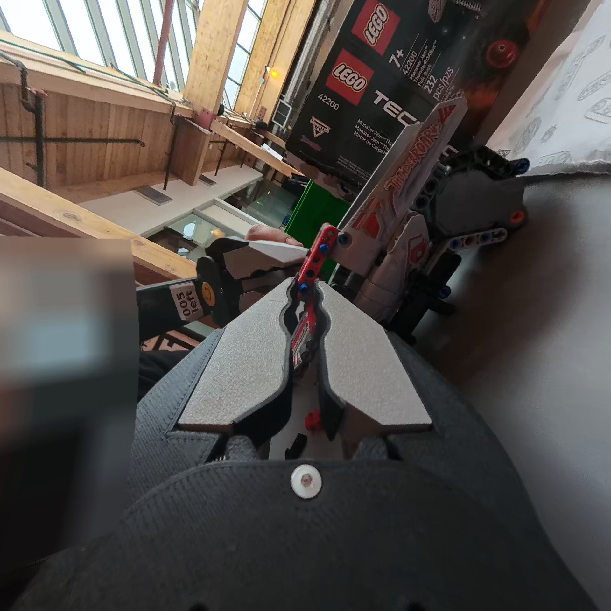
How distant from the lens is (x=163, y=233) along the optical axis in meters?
3.934

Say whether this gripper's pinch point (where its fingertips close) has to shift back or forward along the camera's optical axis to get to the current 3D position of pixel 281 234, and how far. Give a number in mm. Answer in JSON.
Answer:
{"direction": "forward", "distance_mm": 92}

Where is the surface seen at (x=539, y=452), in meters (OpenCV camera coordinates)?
(0.082, 0.051, 0.089)

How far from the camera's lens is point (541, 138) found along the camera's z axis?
0.137 metres

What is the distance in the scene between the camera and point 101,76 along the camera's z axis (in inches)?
116.68

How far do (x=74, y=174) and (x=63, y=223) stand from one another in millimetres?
3419

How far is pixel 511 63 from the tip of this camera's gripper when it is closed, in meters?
0.266

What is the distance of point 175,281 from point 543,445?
0.272m

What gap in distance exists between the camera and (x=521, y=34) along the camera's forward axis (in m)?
0.214

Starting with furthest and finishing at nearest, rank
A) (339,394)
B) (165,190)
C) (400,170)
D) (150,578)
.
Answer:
(165,190)
(400,170)
(339,394)
(150,578)

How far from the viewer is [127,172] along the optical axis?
4.198 metres

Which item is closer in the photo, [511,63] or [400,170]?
[400,170]

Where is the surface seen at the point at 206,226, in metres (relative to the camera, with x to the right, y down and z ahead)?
(-1.790, -1.433, 4.645)

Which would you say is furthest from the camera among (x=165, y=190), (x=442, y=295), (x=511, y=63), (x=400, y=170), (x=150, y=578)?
(x=165, y=190)

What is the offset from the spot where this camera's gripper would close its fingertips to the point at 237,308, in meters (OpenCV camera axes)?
(-0.065, 0.017, 0.093)

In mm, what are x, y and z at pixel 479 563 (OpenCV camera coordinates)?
(27, 41, 40)

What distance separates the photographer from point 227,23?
4064 mm

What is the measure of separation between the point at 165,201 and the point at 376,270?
5120 millimetres

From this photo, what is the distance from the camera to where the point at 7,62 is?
6.316 feet

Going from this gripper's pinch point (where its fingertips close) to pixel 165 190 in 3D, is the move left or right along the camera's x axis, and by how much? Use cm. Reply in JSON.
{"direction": "left", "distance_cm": 253.7}

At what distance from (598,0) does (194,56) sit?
20.092ft

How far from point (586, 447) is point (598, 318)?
44 mm

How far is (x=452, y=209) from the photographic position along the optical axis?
13.2 centimetres

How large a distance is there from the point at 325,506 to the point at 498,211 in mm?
157

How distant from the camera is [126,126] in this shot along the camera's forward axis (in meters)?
3.726

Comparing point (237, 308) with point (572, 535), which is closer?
point (572, 535)
